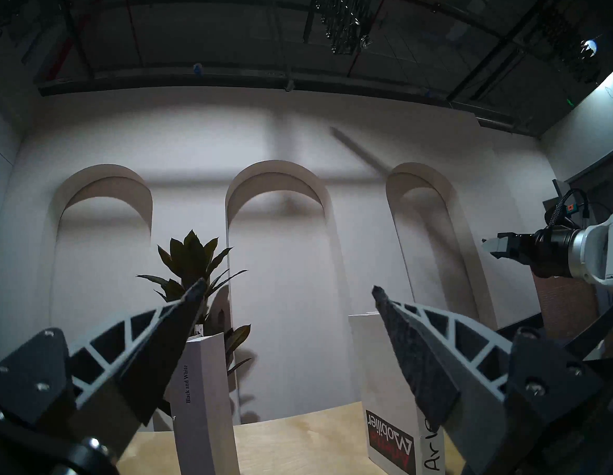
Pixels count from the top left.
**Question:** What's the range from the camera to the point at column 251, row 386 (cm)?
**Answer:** 159.3 centimeters

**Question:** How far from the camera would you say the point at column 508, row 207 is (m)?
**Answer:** 2.434 meters

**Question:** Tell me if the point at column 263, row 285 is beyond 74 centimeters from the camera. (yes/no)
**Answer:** yes

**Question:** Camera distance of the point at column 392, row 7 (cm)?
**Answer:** 309.0 centimeters

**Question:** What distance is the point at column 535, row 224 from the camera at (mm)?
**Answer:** 2783 millimeters

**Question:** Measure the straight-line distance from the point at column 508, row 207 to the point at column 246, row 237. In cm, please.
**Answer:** 262.3 centimeters

